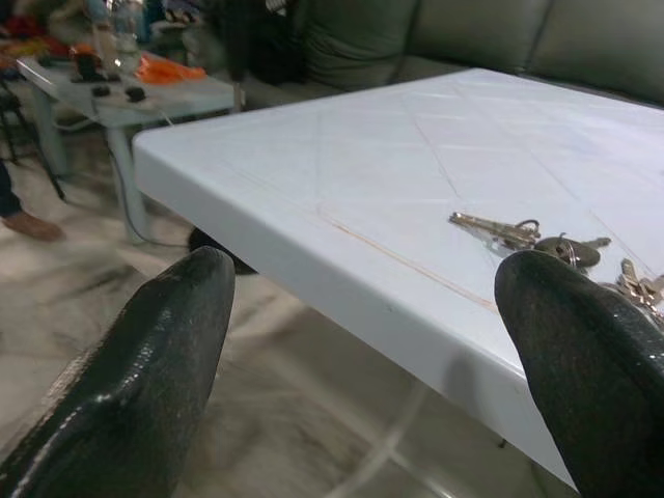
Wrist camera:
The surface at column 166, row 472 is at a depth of 6.6 centimetres.
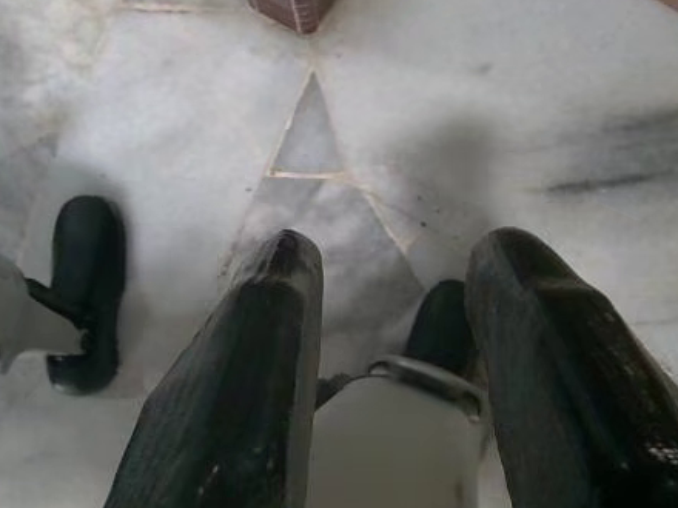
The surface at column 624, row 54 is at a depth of 62.7 centimetres.
